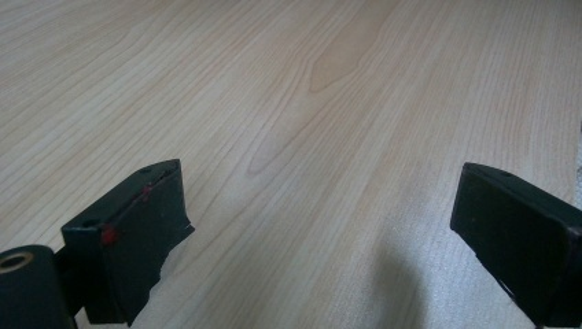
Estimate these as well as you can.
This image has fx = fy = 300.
The surface at (139, 152) sits 138 mm from the camera.
In this image, the depth of the surface at (55, 147) is roughly 141 mm.
The camera is separated from the surface at (201, 295) by 104 mm.
